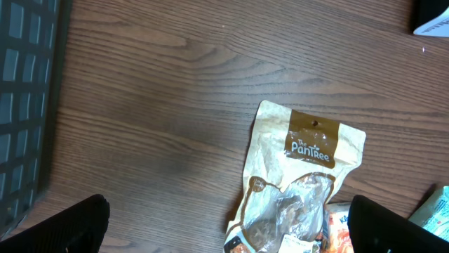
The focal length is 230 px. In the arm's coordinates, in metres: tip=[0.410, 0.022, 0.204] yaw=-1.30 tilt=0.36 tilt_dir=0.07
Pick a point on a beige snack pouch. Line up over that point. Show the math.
Beige snack pouch: at (306, 150)
Spot straight below the gripper: (213, 136)
Offset right in the image: about 0.117 m
Offset up in the image: about -0.014 m
Image right, in the arm's axes = (cos(yaw), sin(yaw)) = (cos(-1.30), sin(-1.30)) = (0.267, -0.964)
Image up, in the arm's axes = (-sin(yaw), cos(yaw)) = (0.964, 0.267)
Move = offset right * image right + offset up * image up = 0.117 * (0.267, -0.964) + (-0.014) * (0.964, 0.267) = (0.018, -0.117) m
Goal = tip + move = (0.410, 0.022) + (0.018, -0.117) = (0.428, -0.095) m
Distance to move = sqrt(0.018^2 + (-0.117)^2) = 0.118 m
Lined up before the move (within 0.02 m)? 0.118 >= 0.02, so no
